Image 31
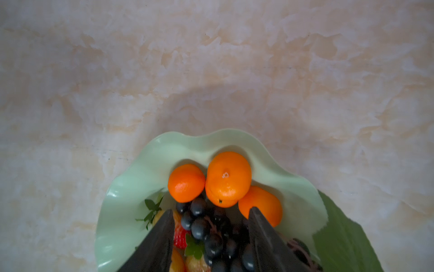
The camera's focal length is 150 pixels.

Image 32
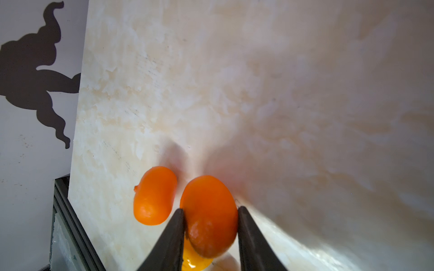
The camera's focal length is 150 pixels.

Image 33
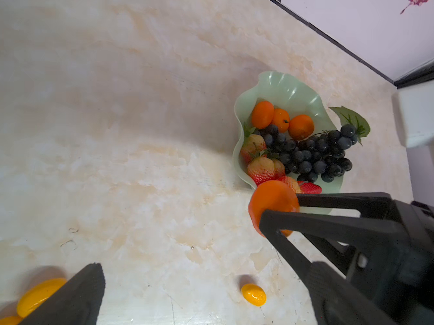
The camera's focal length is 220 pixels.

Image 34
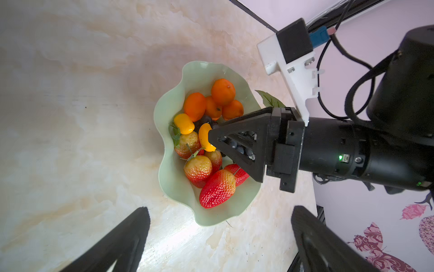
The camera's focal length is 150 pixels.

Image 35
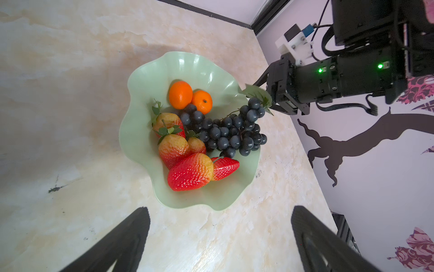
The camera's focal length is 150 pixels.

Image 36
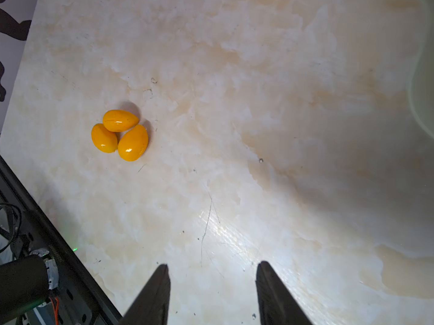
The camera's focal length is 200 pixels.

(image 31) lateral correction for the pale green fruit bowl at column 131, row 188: left
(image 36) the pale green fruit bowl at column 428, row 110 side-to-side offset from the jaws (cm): right: 10
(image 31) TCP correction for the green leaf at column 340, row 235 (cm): right: 8, down: 1
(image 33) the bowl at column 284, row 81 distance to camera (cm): 36
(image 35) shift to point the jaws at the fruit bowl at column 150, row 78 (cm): left: 9, up: 5
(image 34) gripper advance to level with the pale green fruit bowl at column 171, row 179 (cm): 8
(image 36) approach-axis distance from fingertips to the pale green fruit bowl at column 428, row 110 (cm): 3
